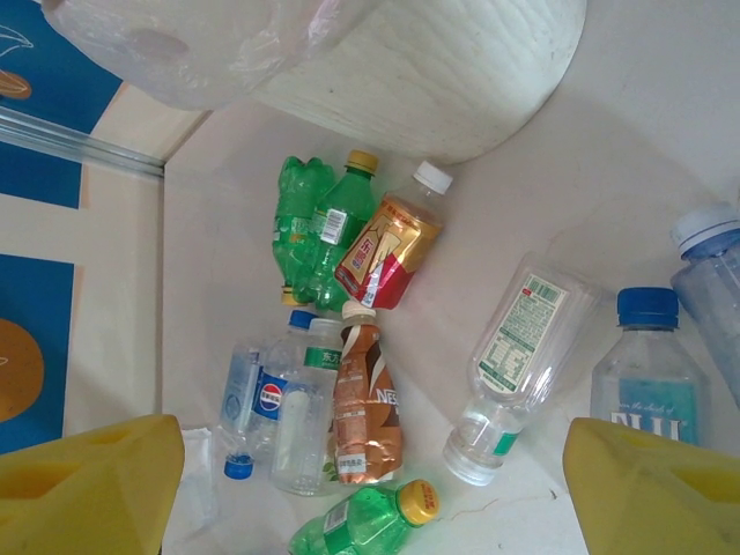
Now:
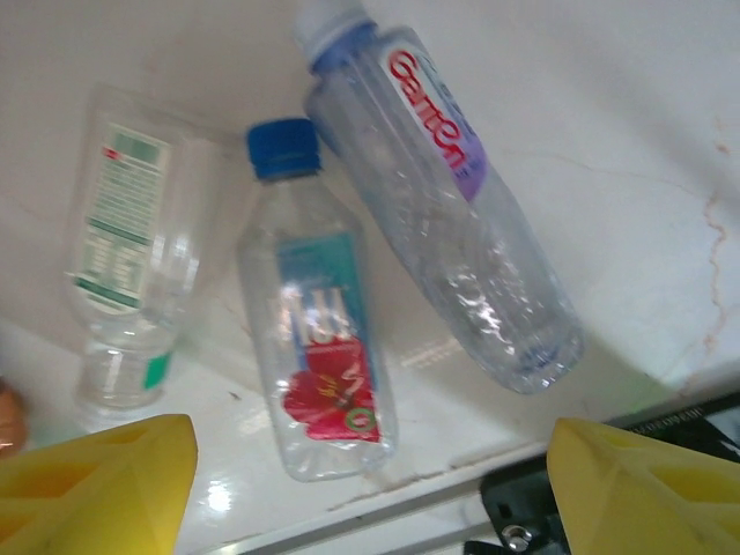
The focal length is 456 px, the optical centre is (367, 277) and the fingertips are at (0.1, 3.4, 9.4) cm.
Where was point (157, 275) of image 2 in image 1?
[532, 374]
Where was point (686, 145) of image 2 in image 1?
out of view
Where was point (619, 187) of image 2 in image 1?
out of view
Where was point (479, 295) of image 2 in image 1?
out of view
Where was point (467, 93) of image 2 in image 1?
out of view
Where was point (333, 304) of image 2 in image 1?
[670, 432]
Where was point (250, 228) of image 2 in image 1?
[606, 358]
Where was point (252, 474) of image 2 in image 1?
out of view
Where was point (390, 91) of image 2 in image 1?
out of view
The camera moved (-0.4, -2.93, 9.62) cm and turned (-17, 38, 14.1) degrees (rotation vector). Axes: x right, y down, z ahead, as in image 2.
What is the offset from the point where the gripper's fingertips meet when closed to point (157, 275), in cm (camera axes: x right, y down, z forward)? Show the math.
Match in image 1: (532, 374)
Lens distortion: small
Corrected for the turn = (532, 374) rotated by (17, -38, -14.1) degrees = (220, 229)
Parallax in x = 220 - 157 = 63 px
Pixels from centre = 220 - 367 = -147 px
Depth = (focal length · move right - pixels from centre · move ahead) / parallax = (456 · (-0.4) - (-147) · 9.62) / 63 = (-182.4 - (-1414.14)) / 63 = 1231.74 / 63 = 19.6 cm
Right of the camera = (x - centre x) · depth / focal length = (157 - 367) · 19.6 / 456 = -9.0 cm
Down from the camera = (y - centre y) · depth / focal length = (275 - 277) · 19.6 / 456 = -0.1 cm
From the fingertips = (right, down, depth) - fingertips = (-9.0, -0.1, 19.6) - (0.1, 3.4, 9.4) = (-9.1, -3.5, 10.2) cm
Would the fingertips close on that exact spot? no
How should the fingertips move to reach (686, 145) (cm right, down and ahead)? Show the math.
Match in image 1: out of view, so can't triangulate
Depth ≈ 20.7 cm
Right of the camera ≈ 14.7 cm
Down from the camera ≈ -6.1 cm
From the fingertips = (right, down, depth) - fingertips = (14.7, -6.1, 20.7) - (0.1, 3.4, 9.4) = (14.6, -9.5, 11.3) cm
Would the fingertips close on that exact spot? no
